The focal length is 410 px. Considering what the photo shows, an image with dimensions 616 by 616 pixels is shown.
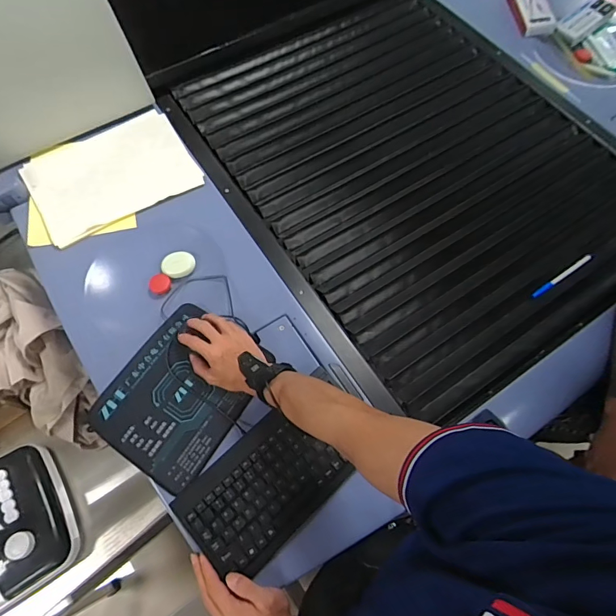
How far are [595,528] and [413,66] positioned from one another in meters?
1.026

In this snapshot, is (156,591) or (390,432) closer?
(390,432)

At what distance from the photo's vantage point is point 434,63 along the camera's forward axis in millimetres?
962

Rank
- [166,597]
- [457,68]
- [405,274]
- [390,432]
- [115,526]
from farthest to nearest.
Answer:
[166,597] > [457,68] > [115,526] > [405,274] > [390,432]

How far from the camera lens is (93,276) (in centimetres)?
75.4

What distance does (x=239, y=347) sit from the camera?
629mm

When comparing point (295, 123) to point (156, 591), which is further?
point (156, 591)

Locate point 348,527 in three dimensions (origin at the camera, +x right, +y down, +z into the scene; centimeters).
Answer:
(5.5, 30.0, 55.7)

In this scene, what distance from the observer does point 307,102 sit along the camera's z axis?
0.929m

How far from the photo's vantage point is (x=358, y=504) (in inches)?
21.88

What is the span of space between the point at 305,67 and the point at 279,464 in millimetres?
895

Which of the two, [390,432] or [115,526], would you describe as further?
[115,526]

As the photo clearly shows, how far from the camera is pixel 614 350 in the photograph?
27.35 inches

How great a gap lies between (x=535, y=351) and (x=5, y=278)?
1109 mm

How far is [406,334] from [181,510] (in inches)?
17.51

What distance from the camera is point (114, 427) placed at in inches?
25.26

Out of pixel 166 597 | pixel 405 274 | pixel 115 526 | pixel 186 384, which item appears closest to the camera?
pixel 186 384

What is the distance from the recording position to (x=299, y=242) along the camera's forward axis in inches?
30.62

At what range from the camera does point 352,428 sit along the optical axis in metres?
0.404

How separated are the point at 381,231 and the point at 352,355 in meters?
0.253

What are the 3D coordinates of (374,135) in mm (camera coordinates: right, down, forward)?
(141, -369, 872)

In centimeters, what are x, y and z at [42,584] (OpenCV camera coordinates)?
(-49.7, 51.7, 76.3)

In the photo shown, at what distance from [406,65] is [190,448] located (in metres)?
0.958
